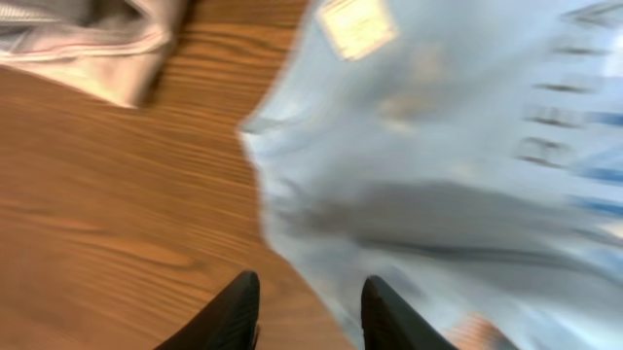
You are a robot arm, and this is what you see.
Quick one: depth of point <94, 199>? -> About 25 centimetres.
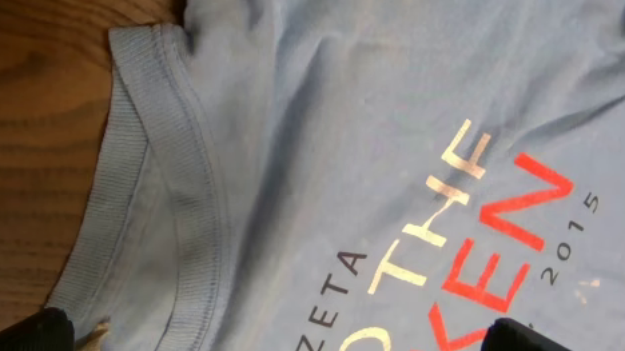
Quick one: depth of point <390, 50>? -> About 19 centimetres.
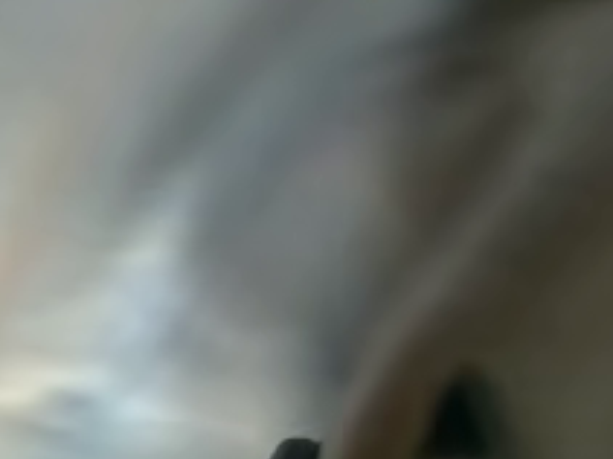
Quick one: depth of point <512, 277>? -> About 11 centimetres.
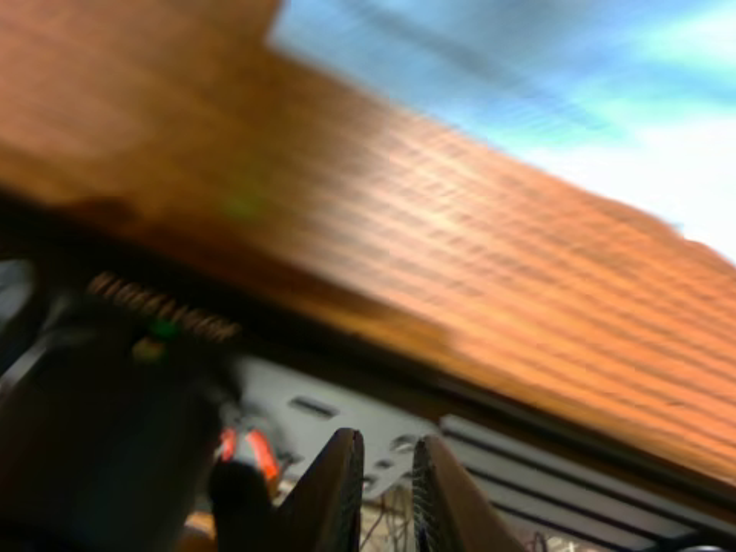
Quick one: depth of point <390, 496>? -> About 21 centimetres.
